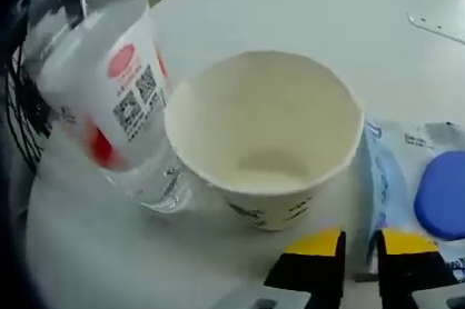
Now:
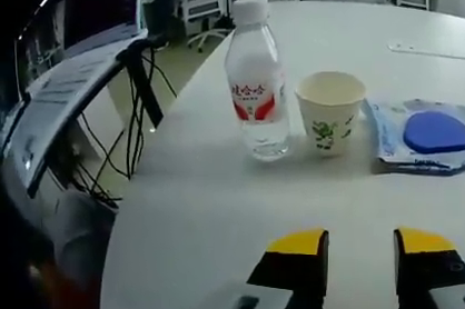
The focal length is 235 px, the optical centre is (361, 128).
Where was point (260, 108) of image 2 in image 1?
[99, 149]
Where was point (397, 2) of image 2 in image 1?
out of view
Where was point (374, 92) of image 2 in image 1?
[377, 90]
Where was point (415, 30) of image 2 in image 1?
[443, 7]
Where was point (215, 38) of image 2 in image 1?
out of view
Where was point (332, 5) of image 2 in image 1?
out of view
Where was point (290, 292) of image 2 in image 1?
on the gripper
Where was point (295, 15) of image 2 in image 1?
out of view
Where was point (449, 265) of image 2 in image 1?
on the gripper
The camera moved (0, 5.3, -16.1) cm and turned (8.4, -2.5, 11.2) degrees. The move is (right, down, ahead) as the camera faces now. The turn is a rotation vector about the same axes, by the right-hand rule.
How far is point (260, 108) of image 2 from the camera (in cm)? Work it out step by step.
Same point in image 1: (99, 149)
Lens distortion: too large to triangulate
Depth ≈ 20.7 cm
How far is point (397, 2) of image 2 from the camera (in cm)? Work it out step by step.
Same point in image 1: out of view, so can't triangulate
Depth ≈ 293.0 cm
